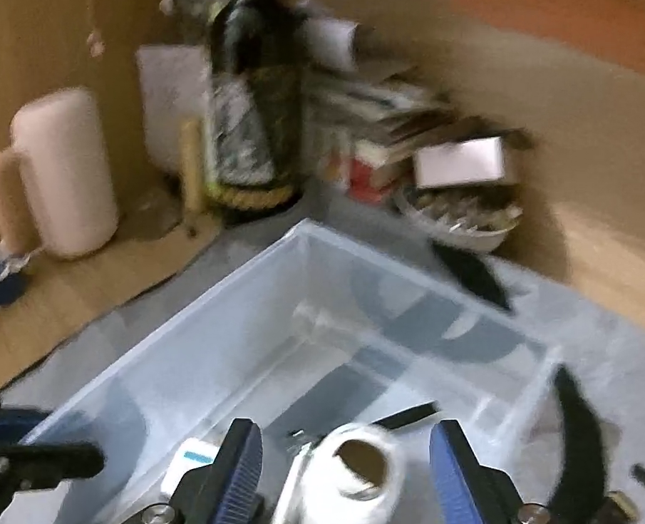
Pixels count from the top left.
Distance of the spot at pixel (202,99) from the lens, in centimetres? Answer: 39.4 cm.
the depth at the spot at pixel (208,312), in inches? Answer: 8.4 in.
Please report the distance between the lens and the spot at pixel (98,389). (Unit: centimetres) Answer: 16.6 cm.
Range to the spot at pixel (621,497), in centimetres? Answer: 18.1 cm.
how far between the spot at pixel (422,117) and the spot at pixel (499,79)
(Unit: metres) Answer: 0.087 m.
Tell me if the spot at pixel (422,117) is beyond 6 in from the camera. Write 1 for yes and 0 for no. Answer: 1
